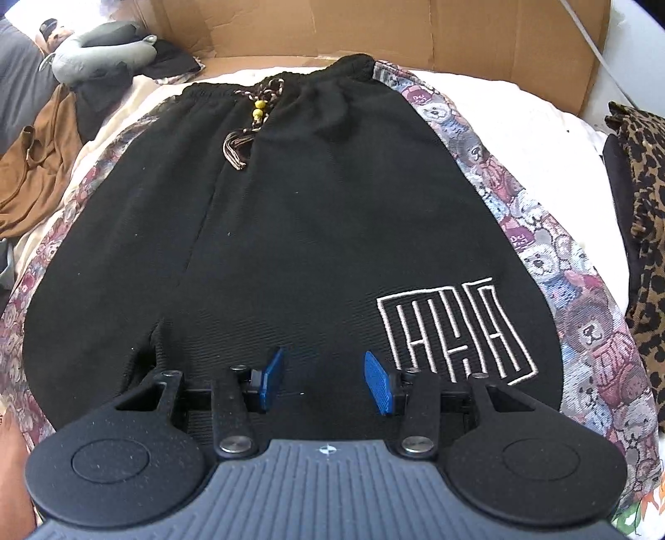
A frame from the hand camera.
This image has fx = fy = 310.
[INFO] straight-line distance the cardboard wall at (374,29) to the white line logo at (452,327): 46.0 cm
[INFO] straight-line distance the spot at (207,323) to the spot at (318,204): 12.0 cm
[INFO] straight-line distance the spot at (257,284) to the spot at (421,418): 15.9 cm
[INFO] straight-line distance the spot at (129,193) to the spot at (598,253): 47.0 cm
[INFO] the cardboard wall at (374,29) camera range: 36.9 cm
